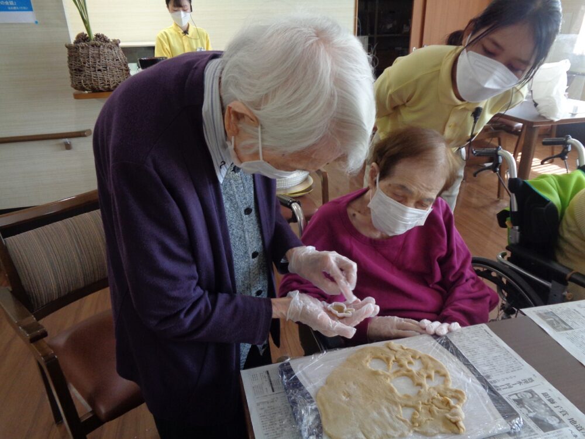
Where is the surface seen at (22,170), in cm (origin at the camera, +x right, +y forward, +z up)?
(-202, 289, 37)

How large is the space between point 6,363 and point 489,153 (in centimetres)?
253

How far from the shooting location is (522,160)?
3088mm

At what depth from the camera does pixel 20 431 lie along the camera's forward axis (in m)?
1.63

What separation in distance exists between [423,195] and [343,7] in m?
3.61

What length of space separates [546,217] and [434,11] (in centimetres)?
440

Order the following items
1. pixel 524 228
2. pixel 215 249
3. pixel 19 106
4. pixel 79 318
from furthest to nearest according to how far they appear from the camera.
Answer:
pixel 19 106 > pixel 79 318 > pixel 524 228 > pixel 215 249

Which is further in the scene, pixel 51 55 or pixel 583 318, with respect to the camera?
pixel 51 55

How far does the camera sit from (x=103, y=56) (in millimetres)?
2295

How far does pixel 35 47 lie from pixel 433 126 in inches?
102

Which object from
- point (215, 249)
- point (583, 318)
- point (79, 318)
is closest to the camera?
point (215, 249)

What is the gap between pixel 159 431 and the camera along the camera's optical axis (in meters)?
1.08

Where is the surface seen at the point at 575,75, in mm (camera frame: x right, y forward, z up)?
(3124, 4242, 1589)

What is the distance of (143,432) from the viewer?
163cm

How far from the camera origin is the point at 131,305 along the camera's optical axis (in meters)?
0.88

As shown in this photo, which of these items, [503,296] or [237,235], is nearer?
[237,235]

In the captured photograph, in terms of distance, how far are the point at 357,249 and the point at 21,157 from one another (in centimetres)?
277

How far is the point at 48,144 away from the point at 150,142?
107 inches

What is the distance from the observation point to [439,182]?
121cm

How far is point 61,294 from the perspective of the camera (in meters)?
1.32

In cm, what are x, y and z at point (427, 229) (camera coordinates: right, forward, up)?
(47, 133, -4)

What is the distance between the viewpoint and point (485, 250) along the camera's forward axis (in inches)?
113

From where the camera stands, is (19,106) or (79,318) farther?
(19,106)
